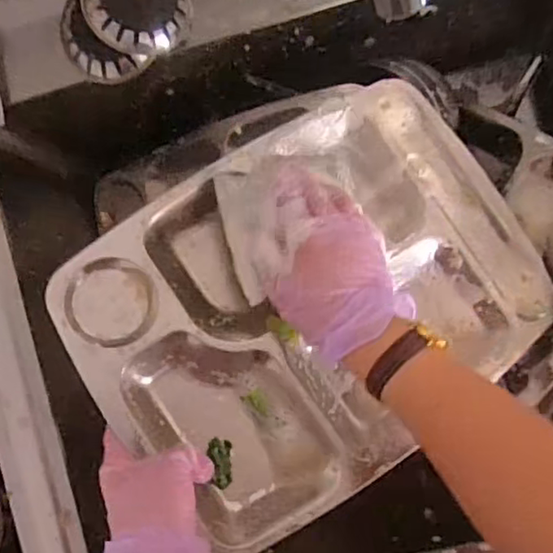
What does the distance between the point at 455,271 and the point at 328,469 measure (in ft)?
0.60

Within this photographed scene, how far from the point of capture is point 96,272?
1.414ft

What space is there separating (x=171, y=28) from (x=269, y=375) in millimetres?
261

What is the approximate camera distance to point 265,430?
1.467 ft

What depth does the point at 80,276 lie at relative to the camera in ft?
1.40

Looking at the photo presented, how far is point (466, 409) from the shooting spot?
359 mm

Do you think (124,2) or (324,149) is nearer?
(124,2)

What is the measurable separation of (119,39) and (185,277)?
17.5cm

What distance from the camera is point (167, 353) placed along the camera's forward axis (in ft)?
1.44

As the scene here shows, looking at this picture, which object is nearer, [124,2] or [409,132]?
[124,2]

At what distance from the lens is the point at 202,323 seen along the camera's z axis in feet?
1.45

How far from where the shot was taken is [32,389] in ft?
1.58

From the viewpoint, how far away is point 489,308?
1.591ft

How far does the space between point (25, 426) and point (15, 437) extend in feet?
0.04

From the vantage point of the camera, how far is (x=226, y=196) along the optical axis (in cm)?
44.5

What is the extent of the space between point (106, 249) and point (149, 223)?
35 mm

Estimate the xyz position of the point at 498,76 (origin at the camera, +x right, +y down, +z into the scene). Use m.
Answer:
(0.230, -0.207, 0.659)

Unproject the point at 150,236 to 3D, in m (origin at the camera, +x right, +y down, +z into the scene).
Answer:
(-0.091, -0.029, 0.444)

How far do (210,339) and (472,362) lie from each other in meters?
0.21

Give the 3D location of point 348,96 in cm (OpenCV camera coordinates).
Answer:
(5.6, -14.1, 49.6)

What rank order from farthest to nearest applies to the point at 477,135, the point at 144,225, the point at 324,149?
the point at 477,135 → the point at 324,149 → the point at 144,225

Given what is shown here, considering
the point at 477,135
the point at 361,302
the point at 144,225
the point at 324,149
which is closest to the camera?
the point at 361,302
